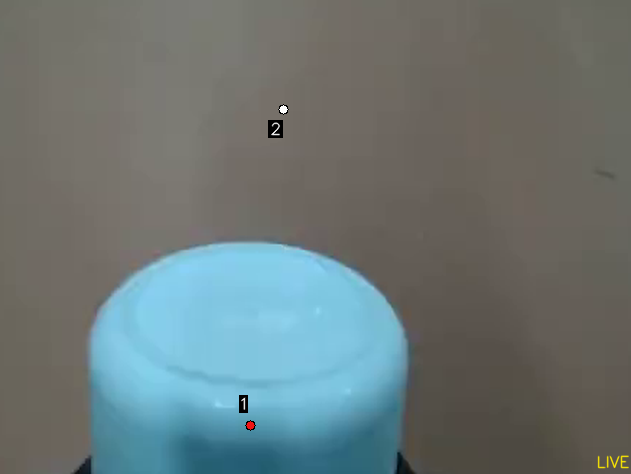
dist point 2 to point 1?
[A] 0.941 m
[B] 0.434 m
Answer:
B
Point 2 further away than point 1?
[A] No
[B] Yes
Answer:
B
